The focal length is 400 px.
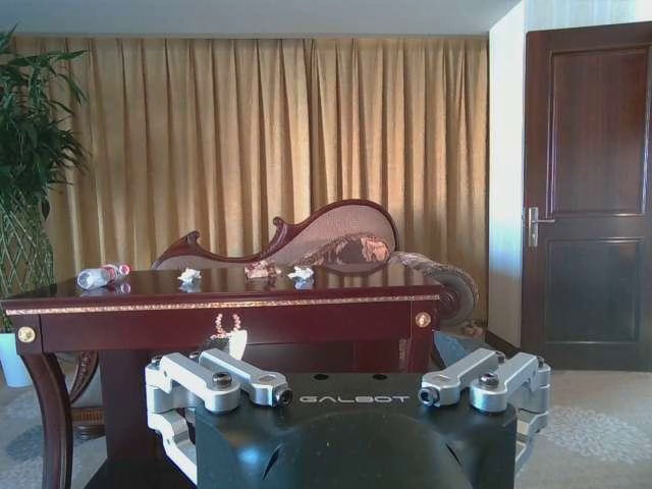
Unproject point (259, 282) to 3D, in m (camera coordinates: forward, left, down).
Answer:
(1.215, 0.189, 0.109)

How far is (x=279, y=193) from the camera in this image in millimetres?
3203

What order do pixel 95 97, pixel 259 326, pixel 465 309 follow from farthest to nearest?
pixel 95 97, pixel 465 309, pixel 259 326

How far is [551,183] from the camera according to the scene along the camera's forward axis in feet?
7.79

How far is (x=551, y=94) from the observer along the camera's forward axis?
233.8cm

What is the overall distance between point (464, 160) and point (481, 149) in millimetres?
176

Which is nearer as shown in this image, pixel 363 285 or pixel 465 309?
pixel 363 285

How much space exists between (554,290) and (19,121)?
3354 mm

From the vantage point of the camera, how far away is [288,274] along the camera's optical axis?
4.231 feet

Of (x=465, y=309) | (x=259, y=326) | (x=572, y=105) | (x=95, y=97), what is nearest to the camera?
(x=259, y=326)

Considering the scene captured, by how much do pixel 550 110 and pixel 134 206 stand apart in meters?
2.99

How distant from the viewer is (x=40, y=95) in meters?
2.48

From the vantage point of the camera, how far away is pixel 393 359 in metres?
1.54

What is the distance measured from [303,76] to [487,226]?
196.3 centimetres

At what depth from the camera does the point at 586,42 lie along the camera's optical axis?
2285mm

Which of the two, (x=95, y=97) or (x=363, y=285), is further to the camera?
(x=95, y=97)

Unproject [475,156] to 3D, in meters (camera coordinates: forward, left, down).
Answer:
(3.333, -1.288, -0.759)

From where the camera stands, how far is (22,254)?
2429 millimetres

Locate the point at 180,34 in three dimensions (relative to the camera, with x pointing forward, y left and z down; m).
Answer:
(2.988, 1.060, -1.606)

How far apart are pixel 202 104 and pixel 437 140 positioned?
6.279 ft

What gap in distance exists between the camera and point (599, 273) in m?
2.36

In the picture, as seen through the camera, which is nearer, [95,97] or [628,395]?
[628,395]

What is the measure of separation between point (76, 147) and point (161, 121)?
671 millimetres
